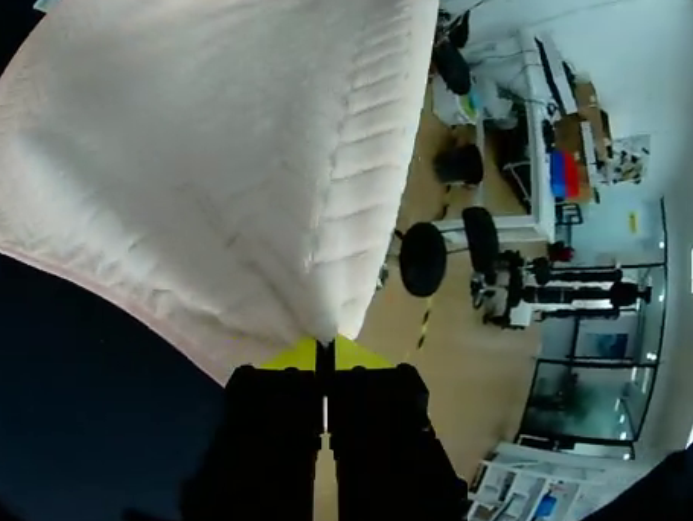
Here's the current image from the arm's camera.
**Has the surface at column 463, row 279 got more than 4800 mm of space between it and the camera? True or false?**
false

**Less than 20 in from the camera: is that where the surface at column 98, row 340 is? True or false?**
true

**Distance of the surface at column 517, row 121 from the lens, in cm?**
200.2 cm

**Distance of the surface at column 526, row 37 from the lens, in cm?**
131.8 cm

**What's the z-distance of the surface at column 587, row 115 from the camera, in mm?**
1622 mm

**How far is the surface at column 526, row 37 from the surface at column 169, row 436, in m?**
2.205 m

